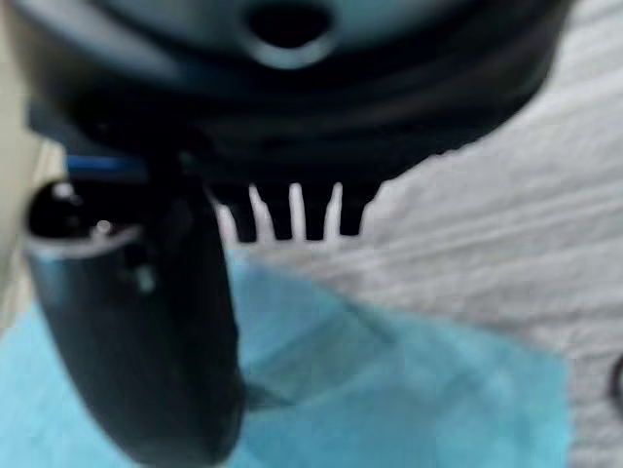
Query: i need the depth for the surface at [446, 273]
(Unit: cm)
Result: 25.9 cm.
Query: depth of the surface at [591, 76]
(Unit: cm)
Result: 24.2 cm.
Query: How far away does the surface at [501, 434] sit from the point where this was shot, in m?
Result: 0.208 m.
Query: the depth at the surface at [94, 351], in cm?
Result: 6.1 cm.
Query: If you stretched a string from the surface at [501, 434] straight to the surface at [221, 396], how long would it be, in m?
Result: 0.220 m.
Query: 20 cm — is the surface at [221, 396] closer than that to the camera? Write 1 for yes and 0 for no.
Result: 1
